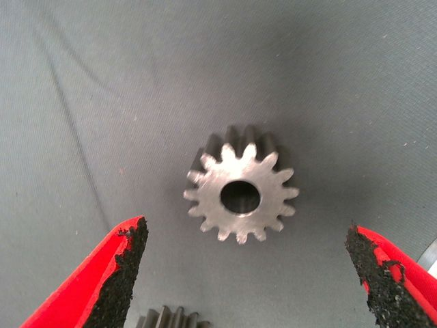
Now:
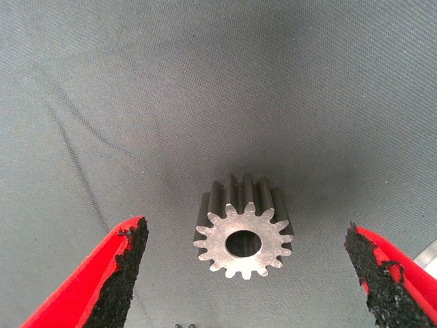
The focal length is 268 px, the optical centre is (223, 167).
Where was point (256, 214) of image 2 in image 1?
[257, 159]
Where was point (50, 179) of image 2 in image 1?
[35, 123]
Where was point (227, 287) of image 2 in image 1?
[221, 264]
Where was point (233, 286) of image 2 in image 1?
[228, 263]
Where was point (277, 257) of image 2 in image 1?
[277, 218]
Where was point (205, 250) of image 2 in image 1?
[196, 203]
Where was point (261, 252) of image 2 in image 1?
[259, 209]
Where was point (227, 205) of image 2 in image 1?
[225, 146]
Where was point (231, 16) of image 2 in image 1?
out of view
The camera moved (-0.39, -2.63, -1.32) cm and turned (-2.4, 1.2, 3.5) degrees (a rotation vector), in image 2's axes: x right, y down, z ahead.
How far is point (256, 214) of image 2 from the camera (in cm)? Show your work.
In image 1: (257, 159)
Lens distortion: small
Corrected for the turn = (257, 159) rotated by (2.4, -1.2, -3.5) degrees = (250, 146)
Shift in y = 146 - 214 = -68 px
Pixels from centre = 146 - 167 = -21 px
Depth = (focal length × move down - pixels from centre × move ahead) / shift = (268 × (-2.63) - (-21) × (-1.32)) / (-68) = (-704.84 - 27.72) / (-68) = -732.56 / (-68) = 10.8 cm
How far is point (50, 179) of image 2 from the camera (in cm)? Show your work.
In image 1: (35, 123)
Lens distortion: small
Corrected for the turn = (35, 123) rotated by (2.4, -1.2, -3.5) degrees = (22, 123)
Shift in y = 123 - 179 = -56 px
Pixels from centre = 123 - 167 = -44 px
Depth = (focal length × move down - pixels from centre × move ahead) / shift = (268 × (-2.63) - (-44) × (-1.32)) / (-56) = (-704.84 - 58.08) / (-56) = -762.92 / (-56) = 13.6 cm
